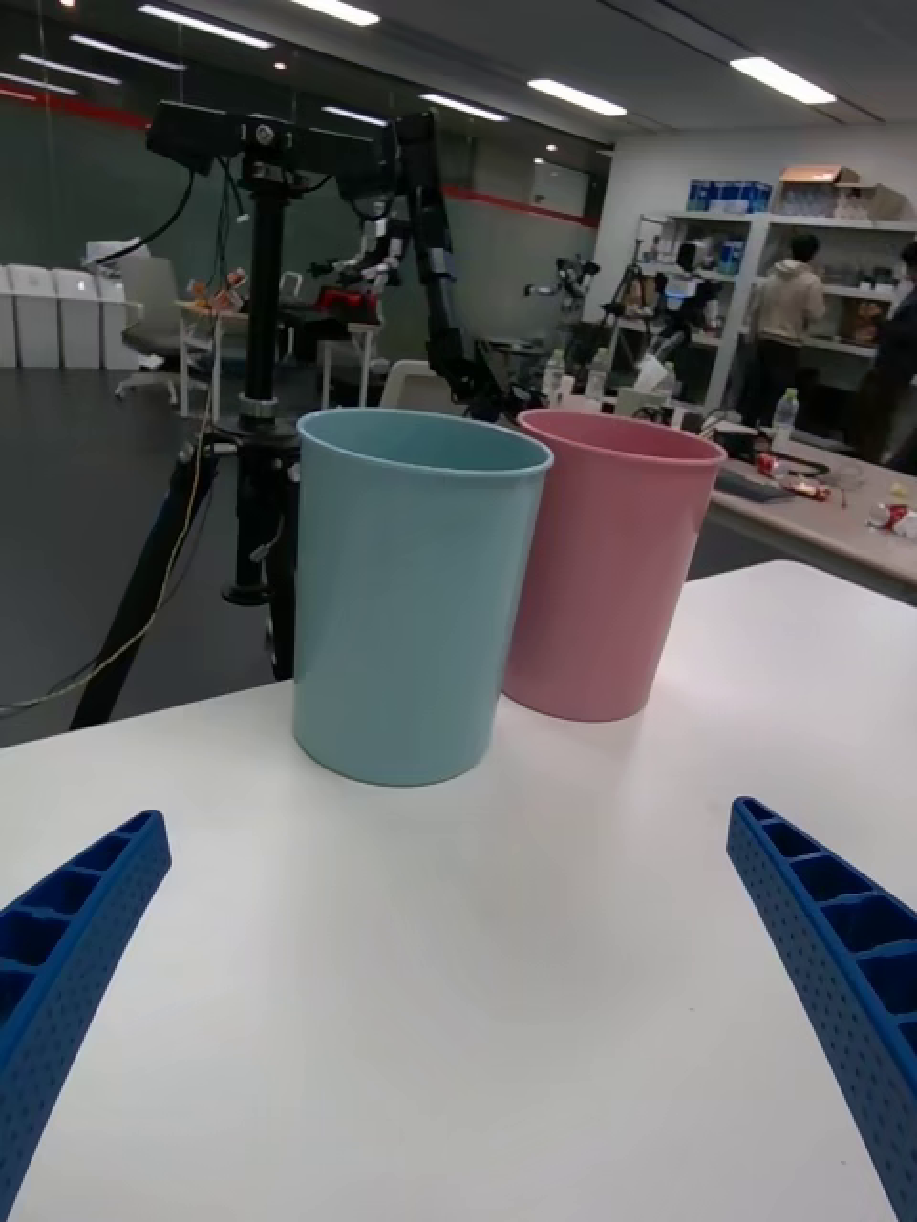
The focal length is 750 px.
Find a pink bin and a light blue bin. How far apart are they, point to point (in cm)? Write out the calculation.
Pink bin: pixel (612, 558), depth: about 54.9 cm
Light blue bin: pixel (405, 594), depth: about 43.9 cm
Difference in the image plane: about 14.7 cm
Depth difference = 54.9 - 43.9 = 11.0 cm
Straight-line distance = sqrt(difference in the image plane^2 + depth difference^2) = sqrt(14.7^2 + 11.0^2) = 18.4 cm
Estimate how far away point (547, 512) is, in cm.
55.7
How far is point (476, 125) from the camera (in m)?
6.60
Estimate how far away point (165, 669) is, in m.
2.22
